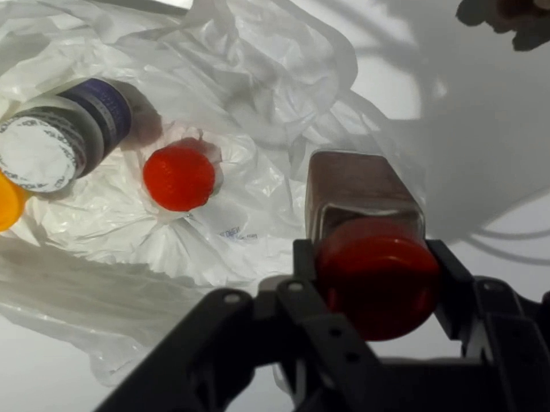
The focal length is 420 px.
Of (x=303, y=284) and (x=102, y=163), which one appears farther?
(x=102, y=163)

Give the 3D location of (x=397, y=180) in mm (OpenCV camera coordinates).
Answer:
(55, -11, 185)

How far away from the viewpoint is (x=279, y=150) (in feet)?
0.954

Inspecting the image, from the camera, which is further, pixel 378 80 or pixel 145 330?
pixel 145 330

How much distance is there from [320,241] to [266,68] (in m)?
0.153

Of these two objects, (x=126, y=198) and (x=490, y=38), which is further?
(x=126, y=198)

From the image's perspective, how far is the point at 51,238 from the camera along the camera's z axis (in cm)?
32.2

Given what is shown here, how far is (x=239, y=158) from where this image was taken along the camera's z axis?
11.50 inches

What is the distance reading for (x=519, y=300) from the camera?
122 mm

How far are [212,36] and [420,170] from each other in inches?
6.73

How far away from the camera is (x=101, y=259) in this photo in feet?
1.070

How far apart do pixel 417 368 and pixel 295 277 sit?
0.155 ft

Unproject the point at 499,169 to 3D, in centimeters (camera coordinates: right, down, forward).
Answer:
(16.7, -2.7, 30.5)

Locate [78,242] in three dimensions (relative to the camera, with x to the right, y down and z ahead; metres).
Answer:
(-0.147, 0.028, 0.322)

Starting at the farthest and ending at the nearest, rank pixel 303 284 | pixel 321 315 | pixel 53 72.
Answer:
pixel 53 72, pixel 303 284, pixel 321 315

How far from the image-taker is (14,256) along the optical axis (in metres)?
0.313

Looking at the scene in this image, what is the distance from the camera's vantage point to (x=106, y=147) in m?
0.239

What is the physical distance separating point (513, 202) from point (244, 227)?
0.209 m

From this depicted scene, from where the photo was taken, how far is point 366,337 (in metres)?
0.143

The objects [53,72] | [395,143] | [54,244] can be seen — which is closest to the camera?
[53,72]

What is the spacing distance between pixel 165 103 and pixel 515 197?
26.7 centimetres

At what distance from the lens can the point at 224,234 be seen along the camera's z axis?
31.8 centimetres

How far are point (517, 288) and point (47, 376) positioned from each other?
17.65 inches
